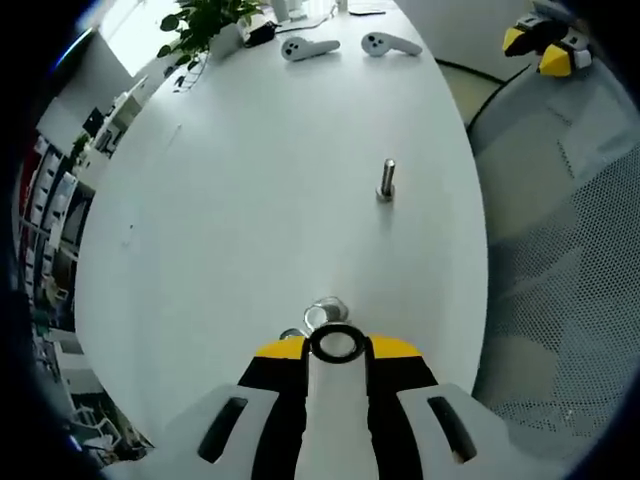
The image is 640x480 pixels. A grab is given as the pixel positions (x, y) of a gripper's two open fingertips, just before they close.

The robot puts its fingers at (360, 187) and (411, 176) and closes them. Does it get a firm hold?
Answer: Yes

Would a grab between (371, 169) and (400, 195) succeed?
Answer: Yes

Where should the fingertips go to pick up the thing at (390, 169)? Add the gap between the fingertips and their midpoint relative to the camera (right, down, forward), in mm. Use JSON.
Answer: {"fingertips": [[360, 188], [410, 172]], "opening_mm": 53, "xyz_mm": [51, -60, 194]}

